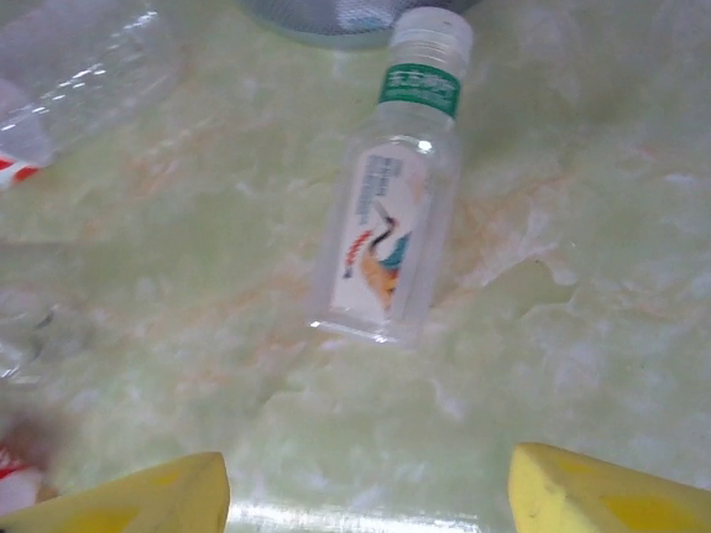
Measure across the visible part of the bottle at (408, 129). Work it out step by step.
Real size ~ 16.3 cm
Edge pixels: (360, 336), (437, 9)
Apparent size = sqrt((437 - 360)**2 + (336 - 9)**2) = 336 px
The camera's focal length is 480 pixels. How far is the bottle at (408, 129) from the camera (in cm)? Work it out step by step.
Distance from the camera = focal length * real size / apparent size = 480 * 16.3 / 336 = 23.3 cm
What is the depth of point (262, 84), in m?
0.291
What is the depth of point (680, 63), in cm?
25.1
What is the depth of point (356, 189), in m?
0.222
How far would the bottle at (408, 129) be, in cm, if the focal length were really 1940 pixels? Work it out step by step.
Distance from the camera = focal length * real size / apparent size = 1940 * 16.3 / 336 = 94.1 cm
